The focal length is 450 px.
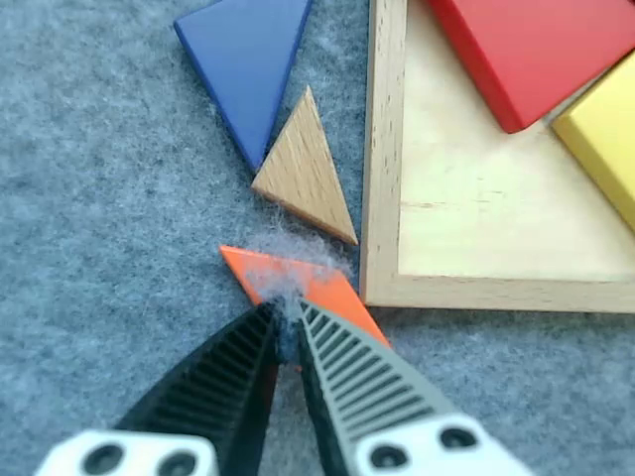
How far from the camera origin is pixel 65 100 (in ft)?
0.415

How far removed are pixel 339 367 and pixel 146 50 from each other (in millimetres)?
105

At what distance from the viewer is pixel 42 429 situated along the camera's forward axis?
12.0 centimetres

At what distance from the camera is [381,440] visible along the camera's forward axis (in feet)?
0.237

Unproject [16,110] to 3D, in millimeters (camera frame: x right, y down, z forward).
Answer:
(-84, -36, 125)

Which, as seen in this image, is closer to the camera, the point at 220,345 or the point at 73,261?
the point at 220,345

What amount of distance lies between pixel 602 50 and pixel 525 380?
105mm

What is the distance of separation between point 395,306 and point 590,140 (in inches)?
3.06

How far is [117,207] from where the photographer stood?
0.126 meters

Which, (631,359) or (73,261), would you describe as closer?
(73,261)

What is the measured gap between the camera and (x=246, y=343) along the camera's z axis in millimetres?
106

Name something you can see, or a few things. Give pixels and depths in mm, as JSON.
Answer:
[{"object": "wooden triangle", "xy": [309, 174], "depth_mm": 125}]

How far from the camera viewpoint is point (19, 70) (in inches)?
4.94

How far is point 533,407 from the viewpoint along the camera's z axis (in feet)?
0.459

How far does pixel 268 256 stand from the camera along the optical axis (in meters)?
0.126

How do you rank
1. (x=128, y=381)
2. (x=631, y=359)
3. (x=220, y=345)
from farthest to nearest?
1. (x=631, y=359)
2. (x=128, y=381)
3. (x=220, y=345)

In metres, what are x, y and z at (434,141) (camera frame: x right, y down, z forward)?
(0.036, -0.030, 0.138)

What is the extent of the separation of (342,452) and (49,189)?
4.13 inches
